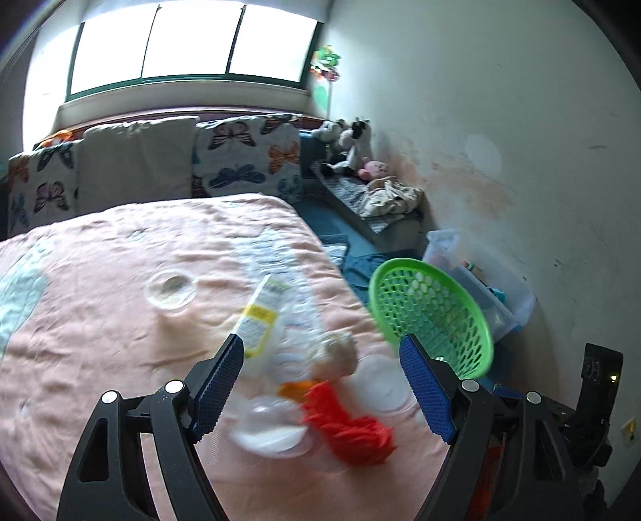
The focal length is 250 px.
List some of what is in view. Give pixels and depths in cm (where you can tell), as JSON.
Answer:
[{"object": "clear lid", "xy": [170, 289]}, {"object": "crumpled paper wad", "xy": [337, 354], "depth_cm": 22.6}, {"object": "pink bed", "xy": [100, 281]}, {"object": "clear plastic cup", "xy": [273, 428]}, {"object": "red mesh bag", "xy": [345, 424]}, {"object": "white lid", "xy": [380, 382], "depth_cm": 26.8}]

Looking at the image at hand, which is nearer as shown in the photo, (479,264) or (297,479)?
(297,479)

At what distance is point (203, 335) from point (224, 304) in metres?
0.055

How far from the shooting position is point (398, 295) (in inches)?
20.45

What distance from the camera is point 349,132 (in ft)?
3.889

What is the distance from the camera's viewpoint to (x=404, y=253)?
1.109m

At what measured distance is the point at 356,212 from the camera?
3.703 feet

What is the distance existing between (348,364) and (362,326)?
0.323 ft

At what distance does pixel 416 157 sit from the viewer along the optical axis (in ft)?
3.477

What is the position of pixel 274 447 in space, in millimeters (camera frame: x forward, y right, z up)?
(150, -34, -132)

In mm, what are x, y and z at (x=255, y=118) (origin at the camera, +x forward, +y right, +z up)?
(988, -305, 741)

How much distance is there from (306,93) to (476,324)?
2055 millimetres

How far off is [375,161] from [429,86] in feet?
1.801

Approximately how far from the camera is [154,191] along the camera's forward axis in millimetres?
847

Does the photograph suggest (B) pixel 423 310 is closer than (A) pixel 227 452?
No

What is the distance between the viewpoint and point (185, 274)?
283 mm

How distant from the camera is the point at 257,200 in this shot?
0.537 metres

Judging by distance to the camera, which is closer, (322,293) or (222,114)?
(322,293)
